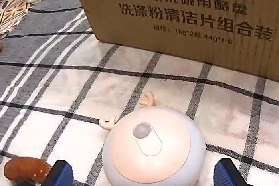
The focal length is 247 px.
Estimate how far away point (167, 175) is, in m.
0.14
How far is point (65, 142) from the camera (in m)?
0.20
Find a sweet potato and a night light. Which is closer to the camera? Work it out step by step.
Sweet potato: at (27, 168), depth ~ 18.4 cm
Night light: at (153, 162), depth ~ 14.4 cm
Compare the depths: 14.4 < 18.4
Closer: night light
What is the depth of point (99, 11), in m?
0.23
